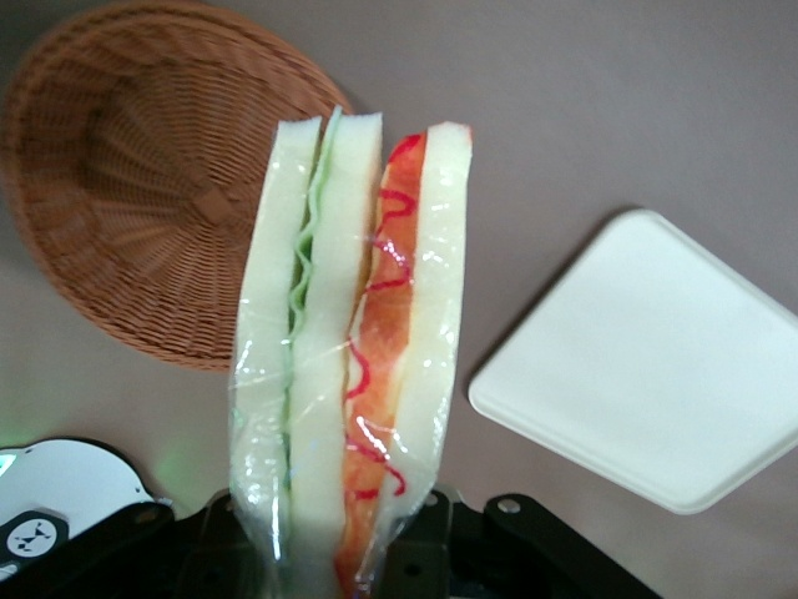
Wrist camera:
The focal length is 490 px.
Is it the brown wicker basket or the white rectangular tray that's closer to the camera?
the brown wicker basket

